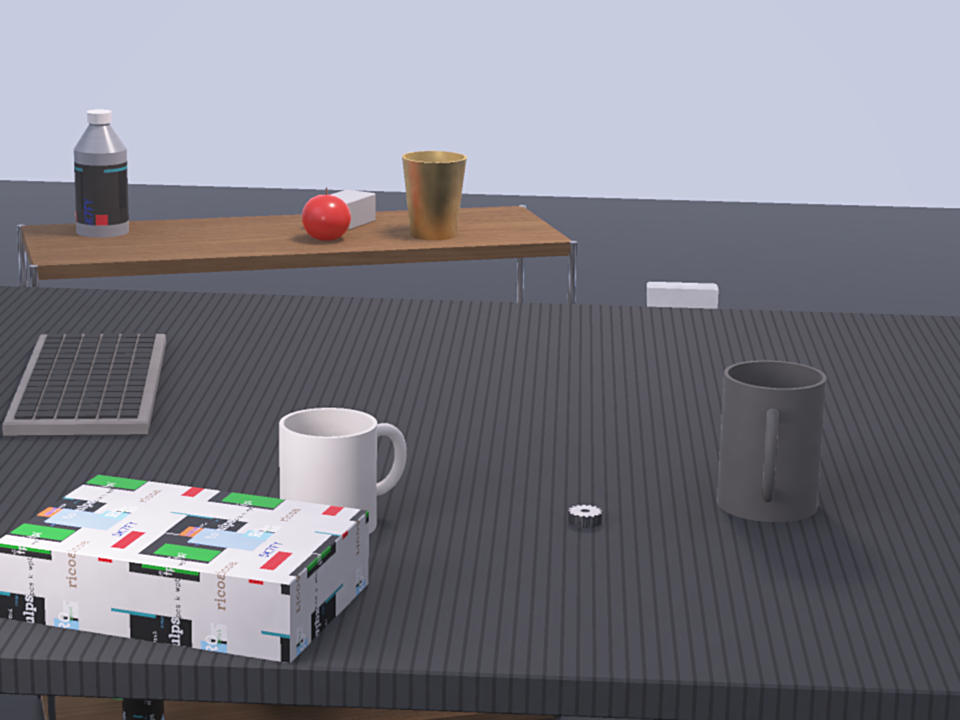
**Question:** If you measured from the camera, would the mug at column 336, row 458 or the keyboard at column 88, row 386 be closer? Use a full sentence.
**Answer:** Looking at the mug at column 336, row 458 and the keyboard at column 88, row 386, what sits nearer the lens is the mug.

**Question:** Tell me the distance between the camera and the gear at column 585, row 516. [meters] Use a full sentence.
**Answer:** The distance between the lens and the gear at column 585, row 516 is 1.70 meters.

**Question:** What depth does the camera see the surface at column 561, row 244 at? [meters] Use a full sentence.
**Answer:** By my estimate, the surface at column 561, row 244 is 2.62 meters from the camera.

